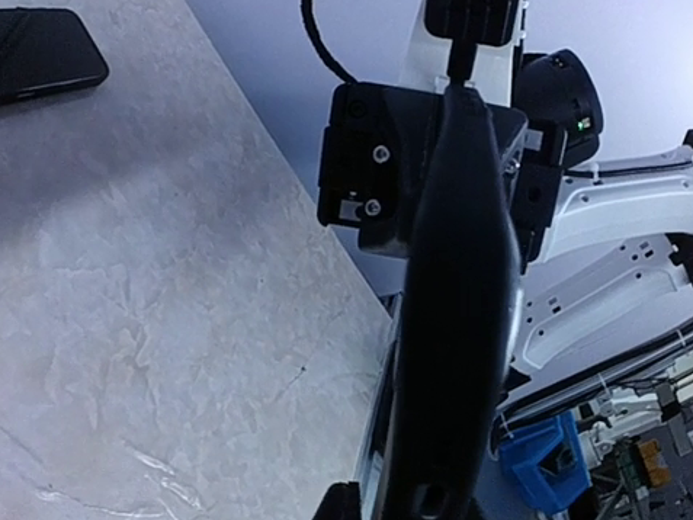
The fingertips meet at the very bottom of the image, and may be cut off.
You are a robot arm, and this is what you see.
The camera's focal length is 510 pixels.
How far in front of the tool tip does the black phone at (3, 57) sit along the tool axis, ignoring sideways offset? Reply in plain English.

218 mm or so.

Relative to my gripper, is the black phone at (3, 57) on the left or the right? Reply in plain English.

Pretty sure it's left.

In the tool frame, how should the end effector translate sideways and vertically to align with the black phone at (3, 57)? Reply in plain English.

It's 251 mm to the left and 88 mm up in the gripper's frame.

